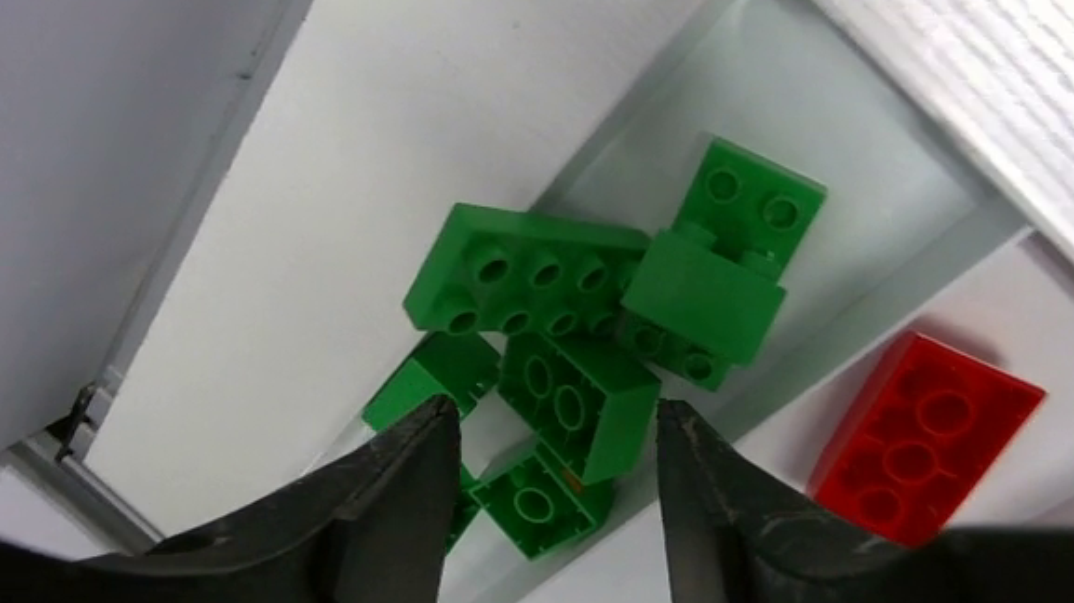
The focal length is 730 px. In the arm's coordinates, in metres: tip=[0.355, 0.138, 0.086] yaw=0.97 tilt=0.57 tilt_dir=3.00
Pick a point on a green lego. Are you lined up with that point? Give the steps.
Green lego: pixel (503, 270)
Where the gripper would land: (622, 318)
Error right in the image: about -0.019 m
Error up in the image: about 0.022 m
Image right, in the arm's axes = (cos(yaw), sin(yaw)) = (cos(0.97), sin(0.97)) = (0.565, 0.825)
Image up, in the arm's axes = (-sin(yaw), cos(yaw)) = (-0.825, 0.565)
Move = error right * image right + error up * image up = -0.019 * (0.565, 0.825) + 0.022 * (-0.825, 0.565) = (-0.029, -0.003) m
Goal = tip + move = (0.355, 0.138) + (-0.029, -0.003) = (0.326, 0.135) m
Distance to move = sqrt((-0.029)^2 + (-0.003)^2) = 0.029 m
Lined up (within 0.02 m)? 0.029 >= 0.02, so no
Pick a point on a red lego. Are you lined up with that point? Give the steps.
Red lego: pixel (937, 414)
Where the gripper would land: (622, 318)
Error right in the image: about 0.082 m
Error up in the image: about -0.014 m
Image right, in the arm's axes = (cos(yaw), sin(yaw)) = (cos(0.97), sin(0.97)) = (0.565, 0.825)
Image up, in the arm's axes = (-sin(yaw), cos(yaw)) = (-0.825, 0.565)
Move = error right * image right + error up * image up = 0.082 * (0.565, 0.825) + (-0.014) * (-0.825, 0.565) = (0.058, 0.060) m
Goal = tip + move = (0.355, 0.138) + (0.058, 0.060) = (0.413, 0.198) m
Distance to move = sqrt(0.058^2 + 0.060^2) = 0.083 m
Lined up (within 0.02 m)? 0.083 >= 0.02, so no
